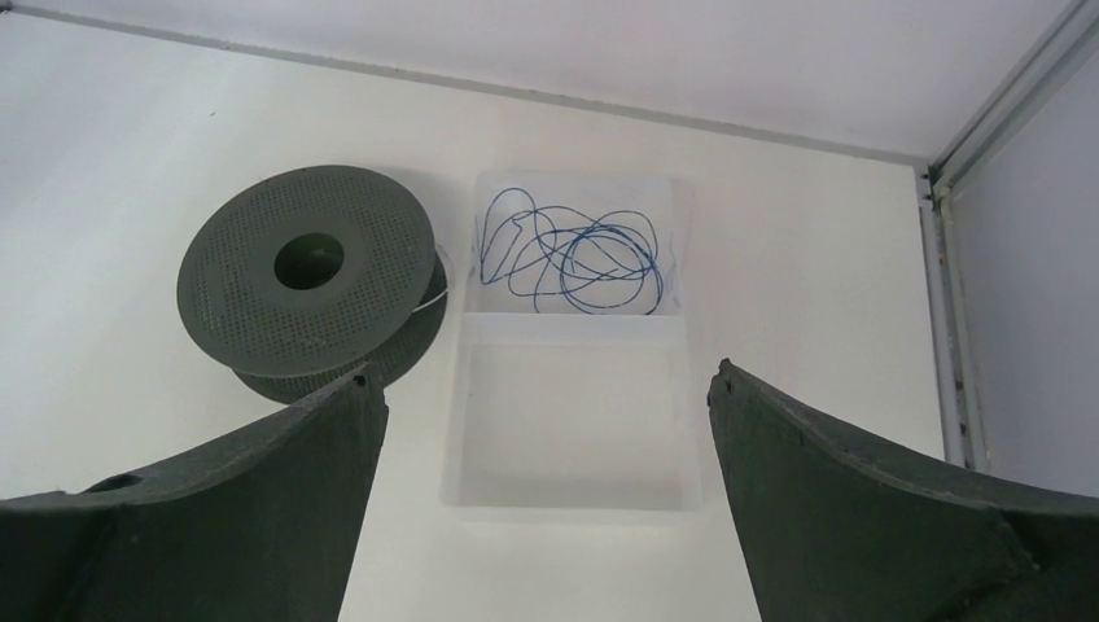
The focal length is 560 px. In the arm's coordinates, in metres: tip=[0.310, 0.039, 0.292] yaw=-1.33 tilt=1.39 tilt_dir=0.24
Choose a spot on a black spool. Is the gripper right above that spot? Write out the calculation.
Black spool: pixel (296, 305)
Where the gripper would land: (556, 527)
Gap right in the picture ≈ -0.194 m
Gap up in the picture ≈ 0.148 m
Picture right, in the arm's axes = (cos(yaw), sin(yaw)) = (cos(-1.33), sin(-1.33)) = (0.238, -0.971)
Picture up, in the arm's axes = (-sin(yaw), cos(yaw)) = (0.971, 0.238)
Move = gap right × picture right + gap up × picture up = -0.194 × (0.238, -0.971) + 0.148 × (0.971, 0.238) = (0.098, 0.224) m
New position = tip + move = (0.310, 0.039) + (0.098, 0.224) = (0.408, 0.263) m
Distance to move = √(0.098² + 0.224²) = 0.244 m
Lined up (within 0.02 m)? 0.244 ≥ 0.02, so no
